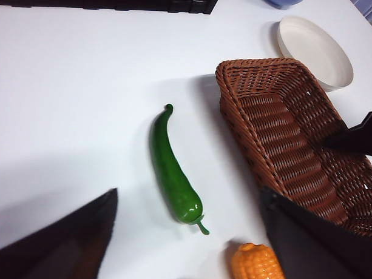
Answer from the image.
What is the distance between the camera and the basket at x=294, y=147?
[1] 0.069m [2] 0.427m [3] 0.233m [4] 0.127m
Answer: 2
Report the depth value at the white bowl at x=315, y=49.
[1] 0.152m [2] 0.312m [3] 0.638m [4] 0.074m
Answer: 3
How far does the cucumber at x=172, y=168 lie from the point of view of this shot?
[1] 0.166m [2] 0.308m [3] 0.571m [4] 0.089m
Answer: 2
